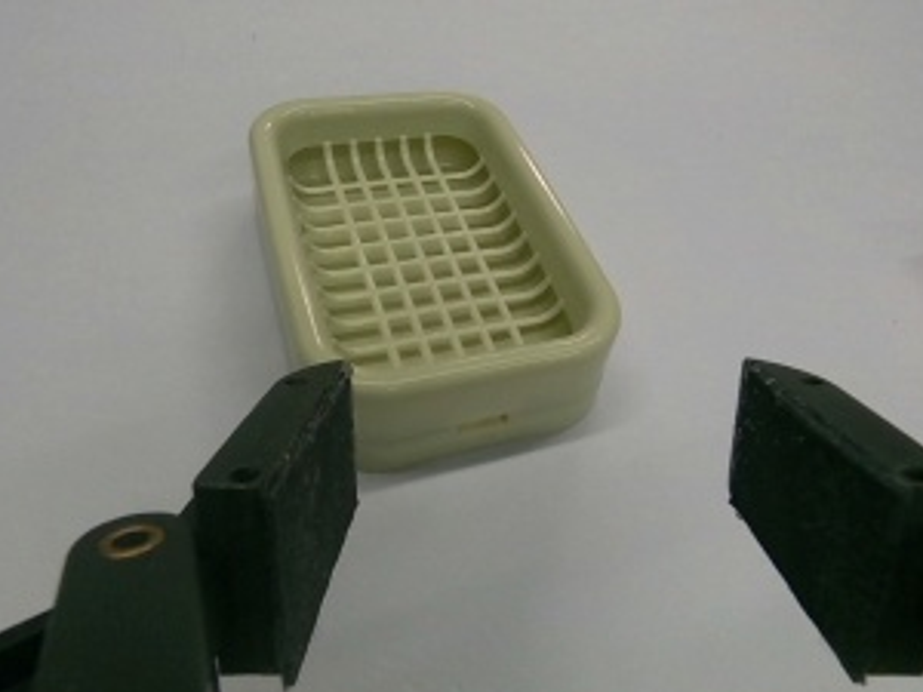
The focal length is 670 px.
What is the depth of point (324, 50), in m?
0.298
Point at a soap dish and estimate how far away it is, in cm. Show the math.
Pixel: (435, 287)
Opposite edges: (279, 300), (576, 234)
Apparent size = sqrt((576 - 279)^2 + (300 - 234)^2) = 304 px
Actual size: about 8.5 cm
Distance = focal length * actual size / apparent size = 670 * 8.5 / 304 = 18.7 cm
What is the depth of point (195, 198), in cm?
22.9
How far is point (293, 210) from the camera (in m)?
0.191
